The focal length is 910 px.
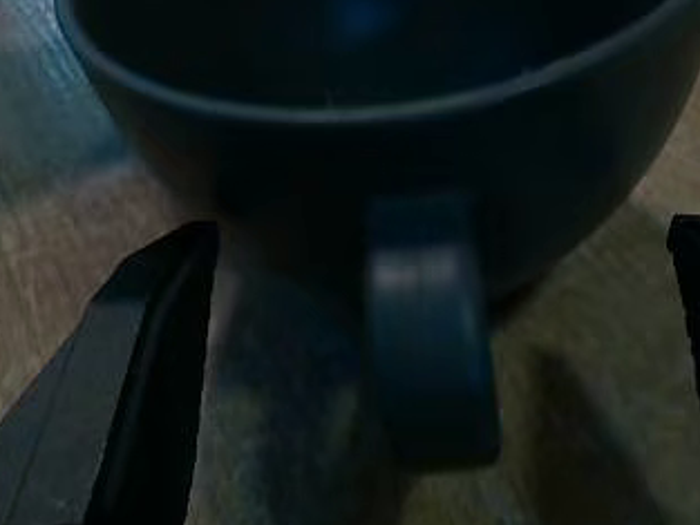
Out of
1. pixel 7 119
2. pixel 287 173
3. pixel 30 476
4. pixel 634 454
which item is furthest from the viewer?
pixel 7 119

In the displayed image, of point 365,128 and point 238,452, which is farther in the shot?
point 238,452

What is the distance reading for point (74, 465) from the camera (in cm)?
7.2

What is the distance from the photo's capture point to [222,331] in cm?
15.5

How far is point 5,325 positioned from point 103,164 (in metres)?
0.04

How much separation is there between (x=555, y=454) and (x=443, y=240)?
0.175 ft

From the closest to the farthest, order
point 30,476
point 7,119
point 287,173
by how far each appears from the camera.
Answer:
point 30,476 → point 287,173 → point 7,119

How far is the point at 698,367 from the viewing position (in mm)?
105

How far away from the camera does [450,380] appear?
86 millimetres

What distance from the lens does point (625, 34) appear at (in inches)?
3.59

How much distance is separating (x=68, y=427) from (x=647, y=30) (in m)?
0.07

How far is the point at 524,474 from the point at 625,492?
0.044 ft

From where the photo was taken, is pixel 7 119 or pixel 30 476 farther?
pixel 7 119

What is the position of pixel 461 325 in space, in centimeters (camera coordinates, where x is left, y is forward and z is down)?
(-1.0, 8.6, 0.6)

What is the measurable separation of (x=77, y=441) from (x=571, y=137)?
5.7cm

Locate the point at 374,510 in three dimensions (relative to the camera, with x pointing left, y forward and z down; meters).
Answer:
(-0.003, 0.131, 0.034)

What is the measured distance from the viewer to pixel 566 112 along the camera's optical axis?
93mm

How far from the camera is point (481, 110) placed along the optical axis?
3.42 inches

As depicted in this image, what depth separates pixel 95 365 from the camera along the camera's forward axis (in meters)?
0.08

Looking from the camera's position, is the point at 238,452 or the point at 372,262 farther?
the point at 238,452

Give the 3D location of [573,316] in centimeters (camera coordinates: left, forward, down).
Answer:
(-3.6, 14.5, 0.8)

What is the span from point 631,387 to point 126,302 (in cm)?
8.0

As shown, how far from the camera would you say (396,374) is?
0.281 feet
